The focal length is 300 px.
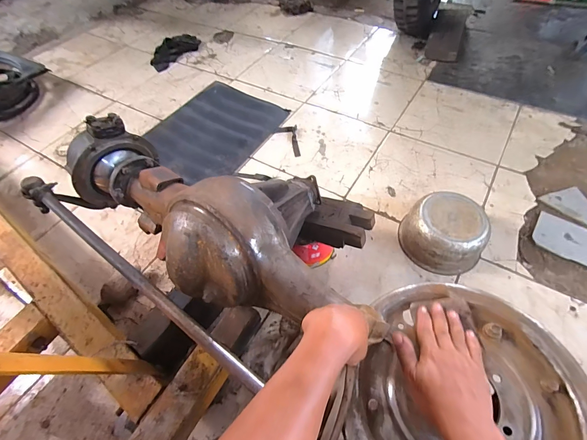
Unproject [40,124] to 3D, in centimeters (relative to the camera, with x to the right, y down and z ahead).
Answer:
(-108.6, -41.1, 130.5)

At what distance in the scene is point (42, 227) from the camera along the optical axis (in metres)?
1.030

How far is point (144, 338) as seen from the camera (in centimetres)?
64.2

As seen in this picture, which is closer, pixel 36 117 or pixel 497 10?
pixel 36 117

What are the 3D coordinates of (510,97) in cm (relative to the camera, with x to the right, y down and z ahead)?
(91.3, -51.7, 127.5)

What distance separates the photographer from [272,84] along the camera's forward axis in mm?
1411

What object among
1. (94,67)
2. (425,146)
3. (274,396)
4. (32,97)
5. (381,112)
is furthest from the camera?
(94,67)

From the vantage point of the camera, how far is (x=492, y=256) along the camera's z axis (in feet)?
2.880

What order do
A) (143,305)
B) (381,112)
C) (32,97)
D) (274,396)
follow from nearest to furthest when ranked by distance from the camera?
(274,396), (143,305), (381,112), (32,97)

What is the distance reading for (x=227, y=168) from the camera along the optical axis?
1.120m

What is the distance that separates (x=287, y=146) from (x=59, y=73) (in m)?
1.270

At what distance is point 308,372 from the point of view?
0.298m

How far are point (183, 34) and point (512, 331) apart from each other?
1.985 metres

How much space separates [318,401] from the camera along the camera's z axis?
0.950 feet

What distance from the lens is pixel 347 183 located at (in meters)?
1.067

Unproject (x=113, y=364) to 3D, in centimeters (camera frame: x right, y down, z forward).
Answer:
(-29.4, 23.7, 49.6)

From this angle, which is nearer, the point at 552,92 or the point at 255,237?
the point at 255,237

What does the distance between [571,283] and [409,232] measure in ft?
1.467

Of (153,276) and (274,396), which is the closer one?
(274,396)

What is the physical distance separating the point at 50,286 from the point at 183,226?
1.524 ft

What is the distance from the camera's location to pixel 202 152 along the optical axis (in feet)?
3.797

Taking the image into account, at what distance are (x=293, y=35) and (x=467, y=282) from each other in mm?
1501

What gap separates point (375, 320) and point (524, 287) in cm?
62.7
